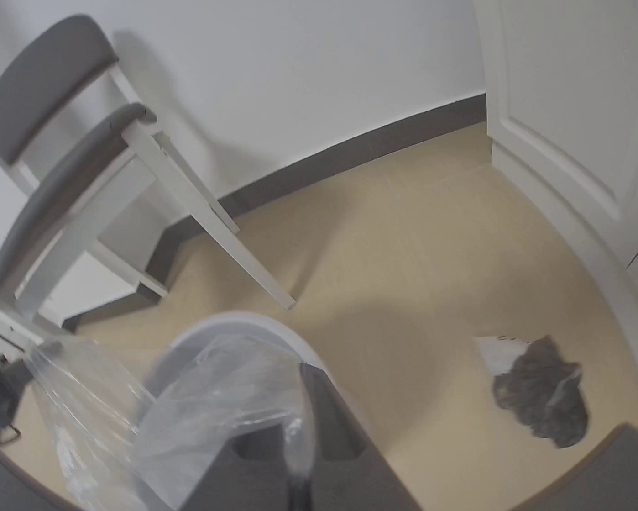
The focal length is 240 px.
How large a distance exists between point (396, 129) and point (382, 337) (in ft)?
1.862

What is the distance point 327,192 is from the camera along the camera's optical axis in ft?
2.230

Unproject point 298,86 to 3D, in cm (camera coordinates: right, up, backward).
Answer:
(-4.4, 43.0, -51.8)

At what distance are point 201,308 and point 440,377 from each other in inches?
22.54

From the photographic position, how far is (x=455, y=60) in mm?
476

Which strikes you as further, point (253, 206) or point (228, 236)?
point (253, 206)

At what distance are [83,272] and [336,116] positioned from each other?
3.015ft

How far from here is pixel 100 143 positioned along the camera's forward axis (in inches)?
6.61

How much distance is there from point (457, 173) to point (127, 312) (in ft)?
3.770

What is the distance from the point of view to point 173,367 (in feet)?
0.612

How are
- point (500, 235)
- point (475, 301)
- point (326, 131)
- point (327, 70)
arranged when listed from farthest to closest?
point (326, 131) → point (327, 70) → point (500, 235) → point (475, 301)

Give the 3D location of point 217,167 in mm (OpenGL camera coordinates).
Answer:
(-309, 271, -656)

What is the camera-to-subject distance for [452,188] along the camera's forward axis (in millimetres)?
508

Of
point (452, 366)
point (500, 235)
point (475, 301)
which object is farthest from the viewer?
point (500, 235)

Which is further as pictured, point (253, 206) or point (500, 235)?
point (253, 206)

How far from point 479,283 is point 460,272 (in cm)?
3.8

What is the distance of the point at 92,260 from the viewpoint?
1.665 ft

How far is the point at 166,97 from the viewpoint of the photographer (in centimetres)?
47.6

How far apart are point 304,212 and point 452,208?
0.385m

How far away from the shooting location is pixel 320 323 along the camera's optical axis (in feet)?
1.436

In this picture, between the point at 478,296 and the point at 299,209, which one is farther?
the point at 299,209

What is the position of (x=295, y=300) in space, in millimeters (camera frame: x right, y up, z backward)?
(-47, -94, -490)

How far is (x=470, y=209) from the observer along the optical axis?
456mm
